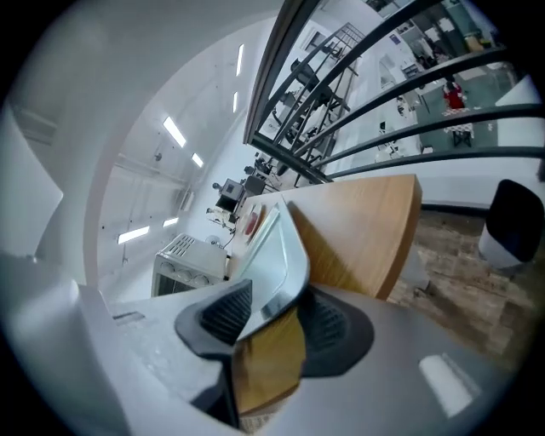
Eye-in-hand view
How far off is point <261, 161> from whoever took this picture? A rough figure will do. Spell it out.
Answer:
Three hundred thirty-three centimetres.
Tell me how far into the scene point <167, 292> sits, measured from the camera. A rough figure will do. Spell it out.
Answer:
Forty-one centimetres.
How far away from the viewer does point <351, 266> sit? A rough figure will do. Spell it out.
Answer:
Eight centimetres.
Between point <169, 179> and point <237, 198>, which is at greater depth?
Answer:
Point <169, 179>.
What is the distance between the camera and point <316, 267>? A rough figure will do. Spell it out.
Answer:
Twelve centimetres.
